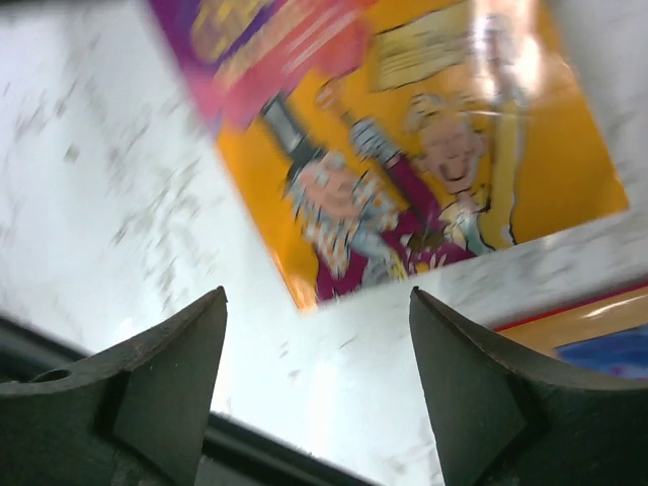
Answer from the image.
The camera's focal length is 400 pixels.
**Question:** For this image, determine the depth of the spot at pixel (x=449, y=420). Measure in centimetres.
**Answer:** It's 10.3 centimetres away.

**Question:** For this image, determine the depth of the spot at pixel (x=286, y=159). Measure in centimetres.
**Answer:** It's 15.8 centimetres away.

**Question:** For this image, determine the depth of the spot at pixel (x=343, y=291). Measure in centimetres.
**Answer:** It's 16.5 centimetres away.

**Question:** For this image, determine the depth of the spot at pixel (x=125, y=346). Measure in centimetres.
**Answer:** It's 9.3 centimetres away.

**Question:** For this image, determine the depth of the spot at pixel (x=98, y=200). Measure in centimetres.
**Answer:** It's 23.1 centimetres away.

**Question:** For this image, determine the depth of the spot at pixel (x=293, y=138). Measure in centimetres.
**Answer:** It's 15.4 centimetres away.

